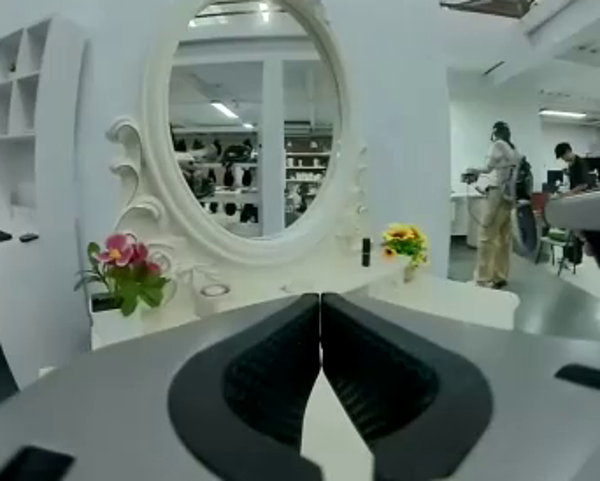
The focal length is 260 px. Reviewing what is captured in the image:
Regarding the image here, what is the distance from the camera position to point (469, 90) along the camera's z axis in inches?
117.02

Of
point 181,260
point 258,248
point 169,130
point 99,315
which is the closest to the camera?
point 99,315

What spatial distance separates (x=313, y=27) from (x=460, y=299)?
82.1 centimetres

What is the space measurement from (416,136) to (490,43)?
8.988 feet

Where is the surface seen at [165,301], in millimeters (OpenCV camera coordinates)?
(-232, 113, 453)

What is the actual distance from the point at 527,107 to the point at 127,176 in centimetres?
487.5

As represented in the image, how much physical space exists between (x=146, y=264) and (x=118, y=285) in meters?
0.047

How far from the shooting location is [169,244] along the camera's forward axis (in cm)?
43.7

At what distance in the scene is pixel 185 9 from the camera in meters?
0.332

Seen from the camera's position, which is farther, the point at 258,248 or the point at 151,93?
the point at 258,248

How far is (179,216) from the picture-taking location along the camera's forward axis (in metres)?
0.432

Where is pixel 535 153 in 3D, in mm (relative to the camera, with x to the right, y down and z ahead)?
(3663, -1130, 3058)

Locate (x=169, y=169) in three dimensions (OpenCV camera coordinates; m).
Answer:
(-0.216, -0.108, 0.402)

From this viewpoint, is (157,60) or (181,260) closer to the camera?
(157,60)

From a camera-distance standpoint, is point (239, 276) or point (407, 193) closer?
point (239, 276)

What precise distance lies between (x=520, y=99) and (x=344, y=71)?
427.7cm

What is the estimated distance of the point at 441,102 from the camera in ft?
2.878

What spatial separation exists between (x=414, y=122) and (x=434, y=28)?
48.8 centimetres

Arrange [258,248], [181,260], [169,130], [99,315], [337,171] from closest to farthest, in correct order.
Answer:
1. [99,315]
2. [169,130]
3. [181,260]
4. [258,248]
5. [337,171]

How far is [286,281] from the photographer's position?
1.949 ft

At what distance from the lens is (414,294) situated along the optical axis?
715 millimetres

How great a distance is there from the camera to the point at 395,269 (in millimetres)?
697

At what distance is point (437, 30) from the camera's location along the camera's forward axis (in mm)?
806
